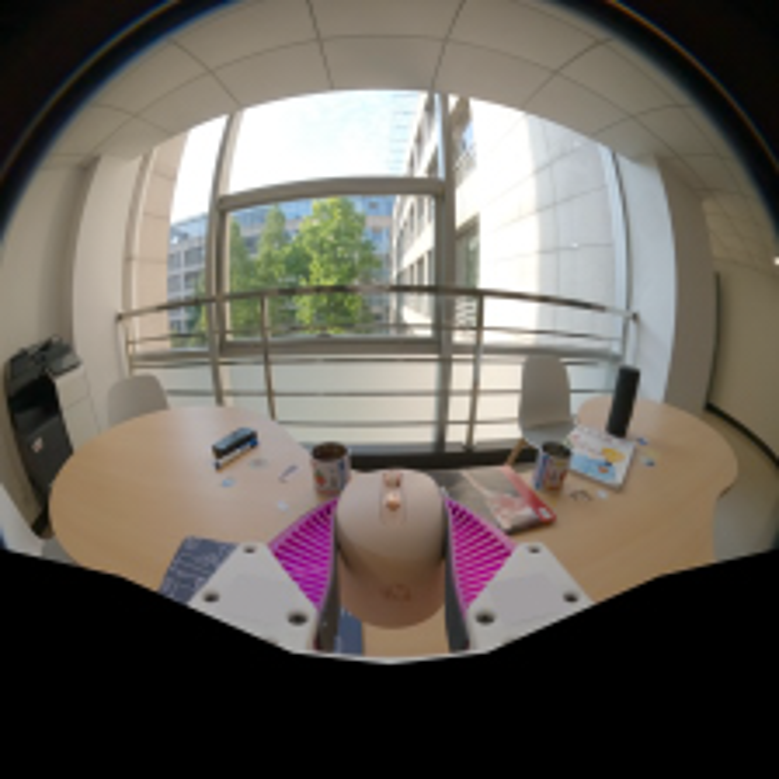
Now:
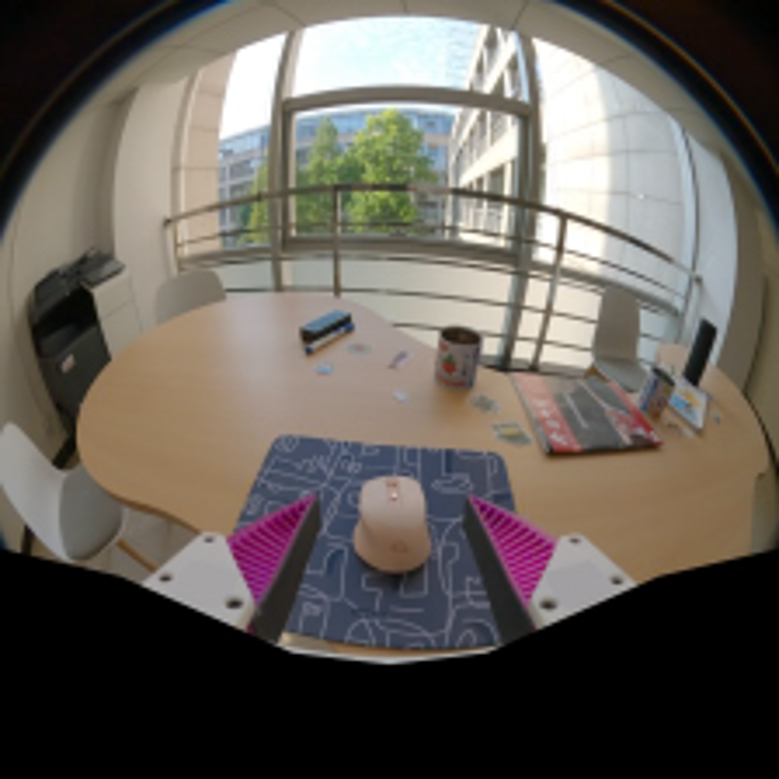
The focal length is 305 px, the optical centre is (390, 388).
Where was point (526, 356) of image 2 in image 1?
[460, 438]
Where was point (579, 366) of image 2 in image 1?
[512, 439]
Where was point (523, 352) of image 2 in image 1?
[456, 436]
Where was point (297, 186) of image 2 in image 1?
[230, 291]
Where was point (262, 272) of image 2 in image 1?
[203, 377]
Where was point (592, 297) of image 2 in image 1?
[516, 369]
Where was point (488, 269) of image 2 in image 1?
[412, 360]
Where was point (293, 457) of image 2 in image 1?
[194, 553]
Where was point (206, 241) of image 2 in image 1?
[153, 342]
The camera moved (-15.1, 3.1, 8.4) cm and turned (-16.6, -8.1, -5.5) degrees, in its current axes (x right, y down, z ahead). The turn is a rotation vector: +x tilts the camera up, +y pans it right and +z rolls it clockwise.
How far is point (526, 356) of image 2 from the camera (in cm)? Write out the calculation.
Same point in image 1: (460, 438)
Lens distortion: too large to triangulate
Depth ≈ 189.0 cm
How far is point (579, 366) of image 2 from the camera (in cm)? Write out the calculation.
Same point in image 1: (512, 439)
Lens distortion: too large to triangulate
Depth ≈ 186.9 cm
